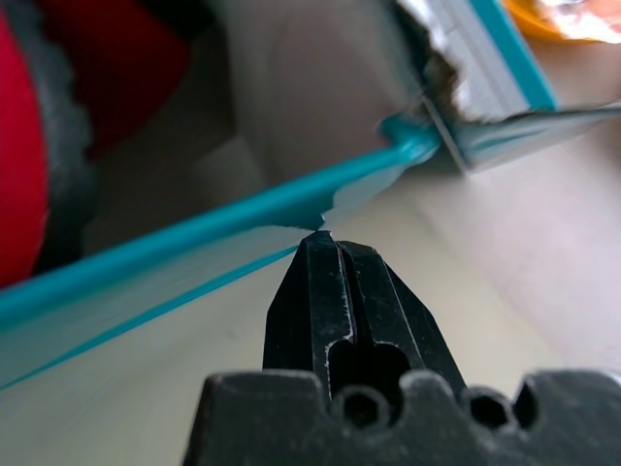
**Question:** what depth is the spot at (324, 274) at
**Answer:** ~2.9in.

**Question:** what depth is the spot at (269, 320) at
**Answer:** ~2.8in.

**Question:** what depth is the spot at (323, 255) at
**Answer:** ~3.1in.

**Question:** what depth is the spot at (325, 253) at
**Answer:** ~3.1in.

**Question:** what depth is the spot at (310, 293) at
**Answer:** ~2.7in.

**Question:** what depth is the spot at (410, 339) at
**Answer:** ~2.5in.

